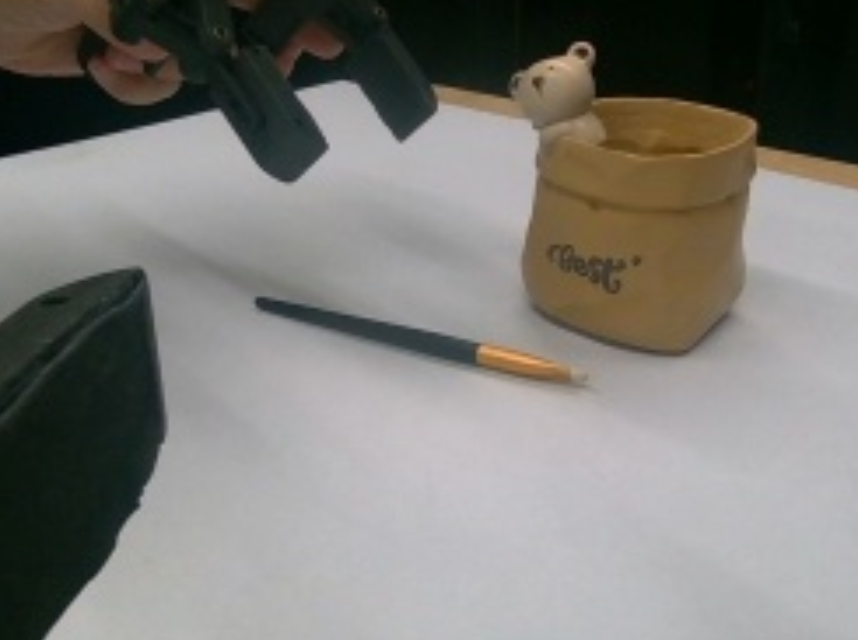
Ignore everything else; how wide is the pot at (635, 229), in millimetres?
Just about 77 mm.

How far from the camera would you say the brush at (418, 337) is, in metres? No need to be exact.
Its depth is about 0.29 m.

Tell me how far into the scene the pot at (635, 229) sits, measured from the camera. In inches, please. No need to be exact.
That's 10 in.

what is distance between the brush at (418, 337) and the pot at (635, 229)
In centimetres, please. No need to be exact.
It comes to 9 cm.

